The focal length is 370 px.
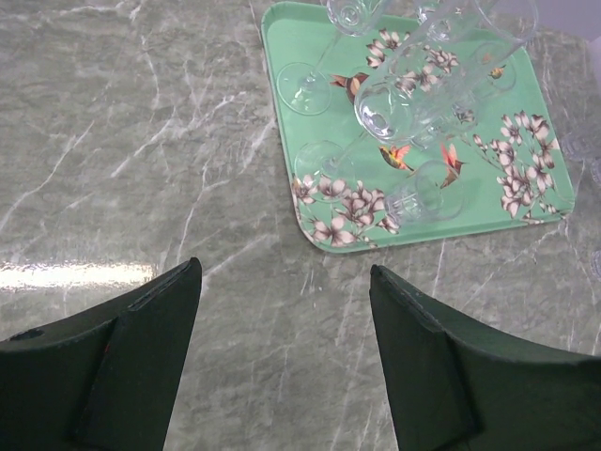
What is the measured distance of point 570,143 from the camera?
586 millimetres

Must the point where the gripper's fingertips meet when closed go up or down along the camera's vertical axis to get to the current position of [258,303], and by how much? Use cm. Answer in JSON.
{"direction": "down", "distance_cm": 5.7}

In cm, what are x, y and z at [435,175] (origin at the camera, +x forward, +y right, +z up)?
(46.8, 17.4, 6.7)

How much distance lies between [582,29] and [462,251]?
0.556m

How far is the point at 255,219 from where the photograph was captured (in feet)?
1.241

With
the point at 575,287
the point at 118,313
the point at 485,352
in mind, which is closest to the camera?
the point at 485,352

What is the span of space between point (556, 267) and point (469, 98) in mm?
272

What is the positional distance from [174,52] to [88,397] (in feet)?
1.304

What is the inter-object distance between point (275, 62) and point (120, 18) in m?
0.167

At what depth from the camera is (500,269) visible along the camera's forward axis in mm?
479

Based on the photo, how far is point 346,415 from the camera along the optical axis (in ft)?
1.195

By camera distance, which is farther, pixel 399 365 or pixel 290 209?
pixel 290 209

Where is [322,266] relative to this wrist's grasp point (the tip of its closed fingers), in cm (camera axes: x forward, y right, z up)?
(24.3, 3.1, -2.3)

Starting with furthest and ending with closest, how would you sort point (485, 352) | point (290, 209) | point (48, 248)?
point (290, 209) → point (48, 248) → point (485, 352)

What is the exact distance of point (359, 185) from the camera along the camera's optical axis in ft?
1.400

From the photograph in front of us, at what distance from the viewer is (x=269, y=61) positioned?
0.424 m

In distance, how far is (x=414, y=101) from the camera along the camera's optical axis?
0.928ft

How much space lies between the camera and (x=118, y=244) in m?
0.328

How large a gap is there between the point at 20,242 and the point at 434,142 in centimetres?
46.5

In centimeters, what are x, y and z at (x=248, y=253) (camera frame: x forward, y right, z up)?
(36.7, -5.1, -2.5)

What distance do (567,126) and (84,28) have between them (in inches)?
27.84

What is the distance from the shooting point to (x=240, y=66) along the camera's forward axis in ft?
1.358

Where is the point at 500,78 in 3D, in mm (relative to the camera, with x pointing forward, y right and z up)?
(567, 313, 233)

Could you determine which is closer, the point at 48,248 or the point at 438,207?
the point at 48,248

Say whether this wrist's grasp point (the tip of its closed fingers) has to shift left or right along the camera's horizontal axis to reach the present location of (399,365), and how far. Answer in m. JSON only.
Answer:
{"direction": "right", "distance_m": 0.035}

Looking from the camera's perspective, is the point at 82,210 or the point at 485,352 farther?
the point at 82,210

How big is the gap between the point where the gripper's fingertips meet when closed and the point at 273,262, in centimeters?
22.6
